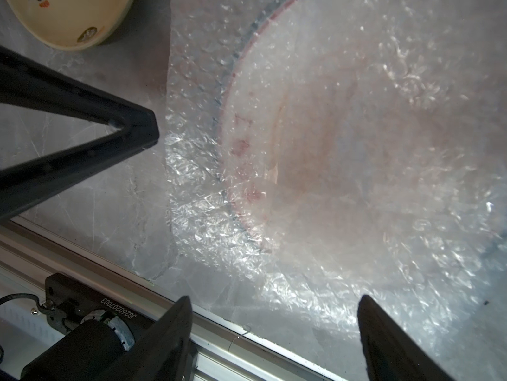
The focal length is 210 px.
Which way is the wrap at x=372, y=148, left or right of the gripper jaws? Right
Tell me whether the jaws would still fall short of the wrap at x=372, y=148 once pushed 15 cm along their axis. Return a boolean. False
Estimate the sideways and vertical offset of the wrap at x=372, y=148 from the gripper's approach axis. Right: 6.5 cm, then up: 4.5 cm
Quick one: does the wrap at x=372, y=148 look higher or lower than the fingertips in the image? Higher
